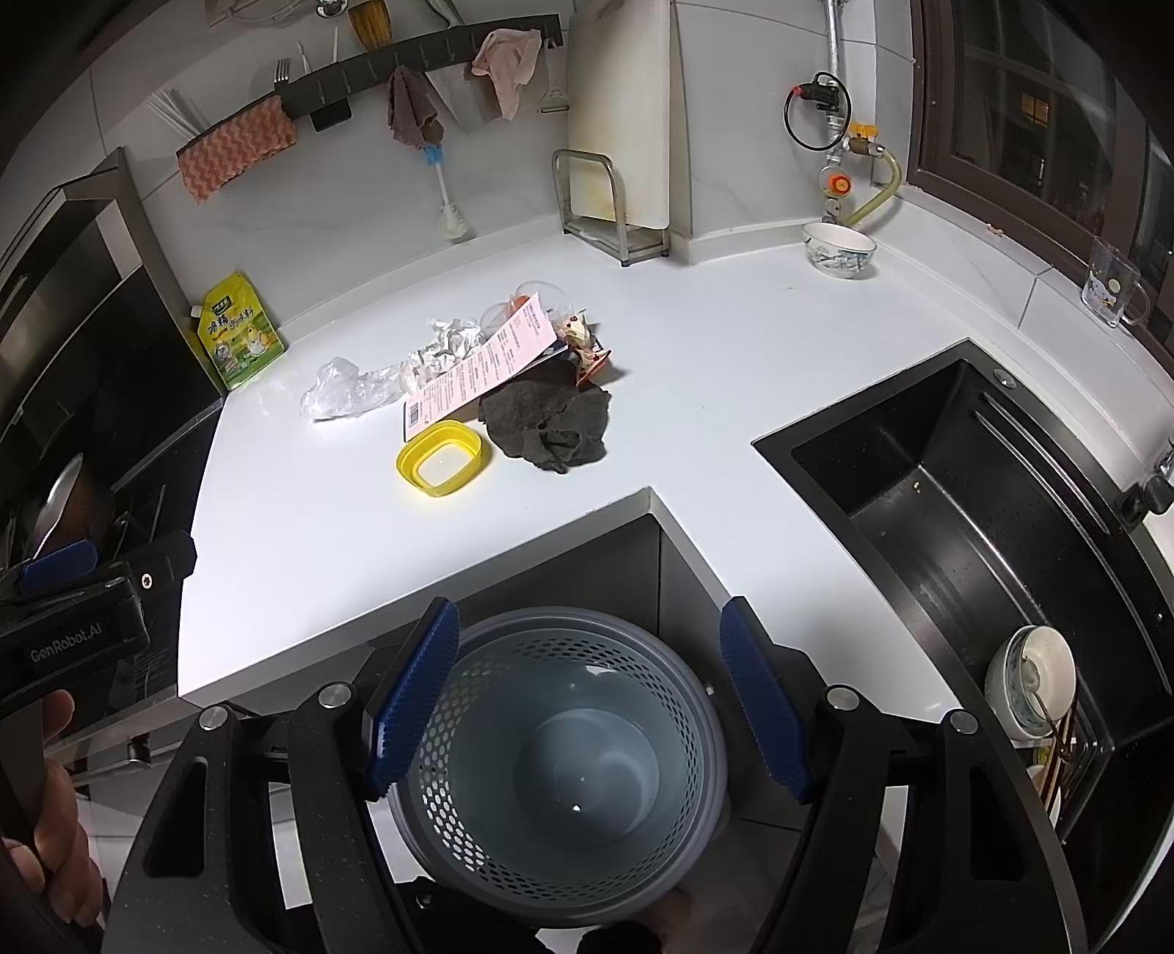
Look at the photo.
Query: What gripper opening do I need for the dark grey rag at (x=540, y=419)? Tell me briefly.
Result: Just about 4.4 in.
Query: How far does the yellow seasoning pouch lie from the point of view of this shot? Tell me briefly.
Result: Roughly 21.6 in.
